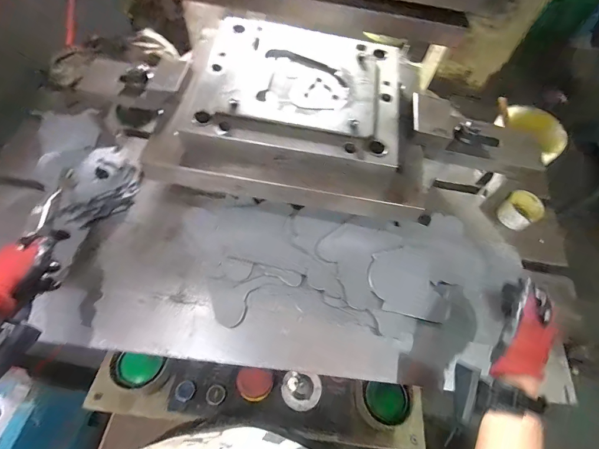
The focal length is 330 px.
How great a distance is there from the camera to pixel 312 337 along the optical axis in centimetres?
54.4

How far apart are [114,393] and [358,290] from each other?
1.410ft

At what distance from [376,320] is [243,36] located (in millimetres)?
539

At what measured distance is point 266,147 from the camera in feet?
1.550

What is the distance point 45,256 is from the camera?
46.7 cm

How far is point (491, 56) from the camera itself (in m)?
0.754

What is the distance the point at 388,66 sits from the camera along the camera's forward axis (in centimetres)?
56.6

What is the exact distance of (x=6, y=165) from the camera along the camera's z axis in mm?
692

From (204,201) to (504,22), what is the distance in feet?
2.430

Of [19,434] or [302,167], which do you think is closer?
[302,167]

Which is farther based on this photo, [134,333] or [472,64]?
[472,64]

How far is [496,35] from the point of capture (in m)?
0.711

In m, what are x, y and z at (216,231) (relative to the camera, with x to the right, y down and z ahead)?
(-0.147, 0.012, 0.588)

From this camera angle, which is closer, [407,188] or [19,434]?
[407,188]

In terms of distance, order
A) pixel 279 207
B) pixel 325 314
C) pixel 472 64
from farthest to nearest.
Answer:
pixel 472 64 → pixel 279 207 → pixel 325 314

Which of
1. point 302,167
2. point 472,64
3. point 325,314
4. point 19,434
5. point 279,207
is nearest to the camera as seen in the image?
point 302,167

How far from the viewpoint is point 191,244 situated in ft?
1.930

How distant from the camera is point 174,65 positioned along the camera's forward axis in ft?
1.886

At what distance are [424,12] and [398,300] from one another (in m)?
0.412

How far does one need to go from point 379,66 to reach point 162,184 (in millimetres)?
453

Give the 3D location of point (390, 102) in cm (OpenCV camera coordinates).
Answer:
(14.8, -19.8, 52.5)

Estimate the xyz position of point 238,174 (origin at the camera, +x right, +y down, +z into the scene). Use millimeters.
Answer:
(-90, -74, 490)

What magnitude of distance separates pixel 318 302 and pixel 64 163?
1.819 ft
